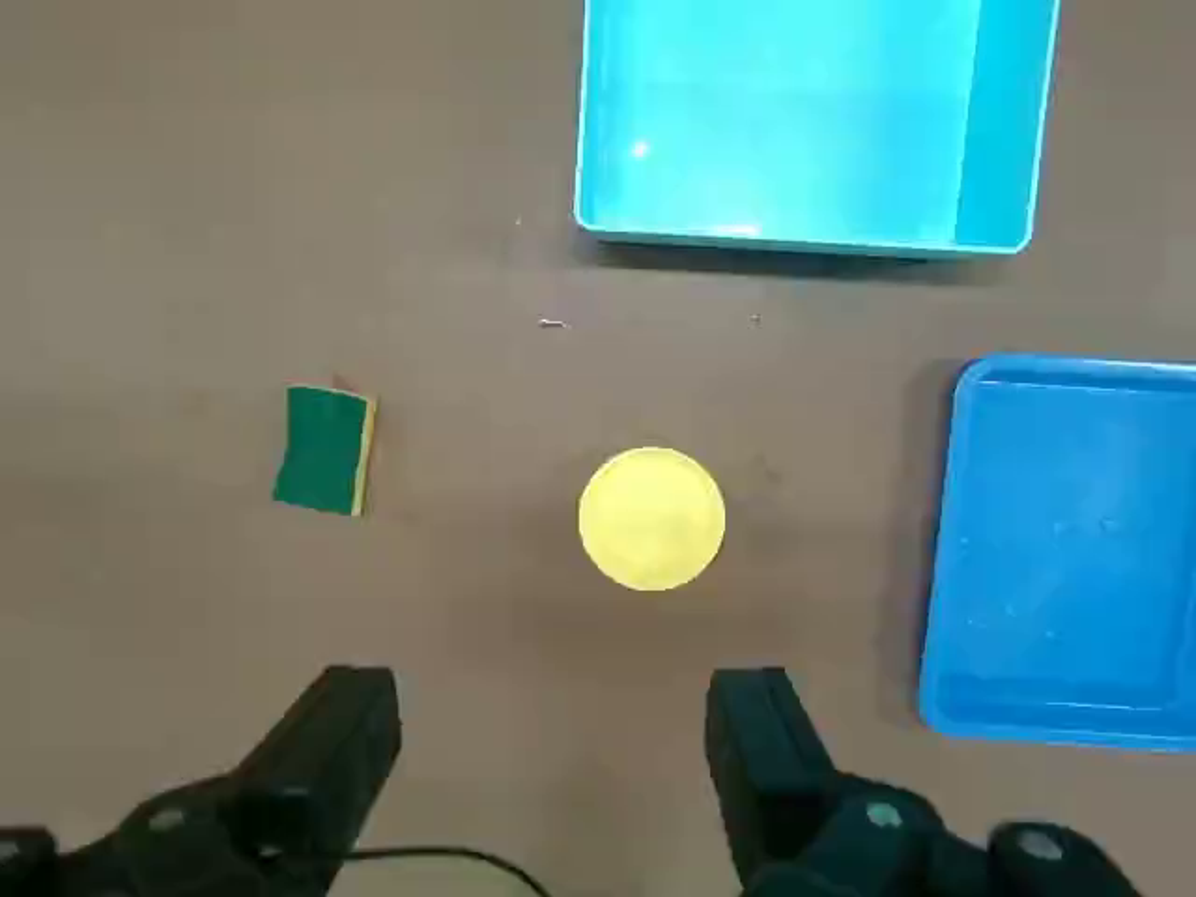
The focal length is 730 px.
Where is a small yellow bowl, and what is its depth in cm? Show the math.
Pixel: (649, 509)
Opposite edges: (580, 518), (724, 518)
Size in the image = 724 - 580 = 144 px
Real size ≈ 11.9 cm
Distance = focal length · real size / size in the image = 730 · 11.9 / 144 = 60.3 cm
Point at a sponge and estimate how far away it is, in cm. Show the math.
Pixel: (329, 421)
Opposite edges: (316, 508), (334, 390)
Size in the image = √((334 - 316)² + (508 - 390)²) = 119 px
Real size ≈ 10.5 cm
Distance = focal length · real size / size in the image = 730 · 10.5 / 119 = 64.4 cm
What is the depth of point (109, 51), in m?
0.60
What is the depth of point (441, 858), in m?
0.68
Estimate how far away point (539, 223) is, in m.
0.61
